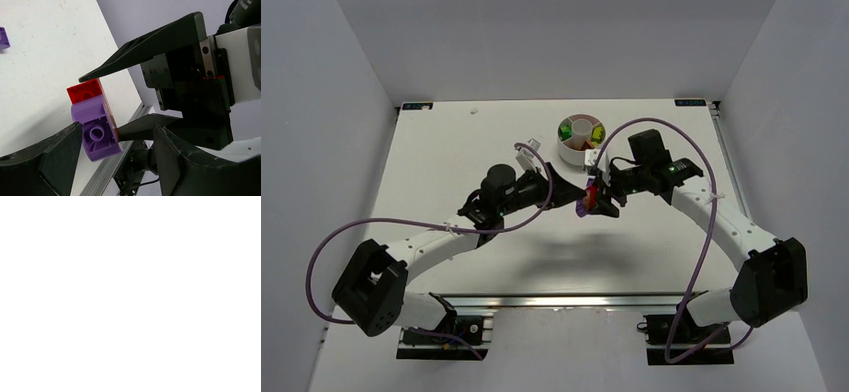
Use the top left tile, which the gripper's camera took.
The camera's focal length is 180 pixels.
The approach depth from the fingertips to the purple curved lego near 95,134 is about 6 millimeters.
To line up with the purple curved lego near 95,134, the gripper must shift left.
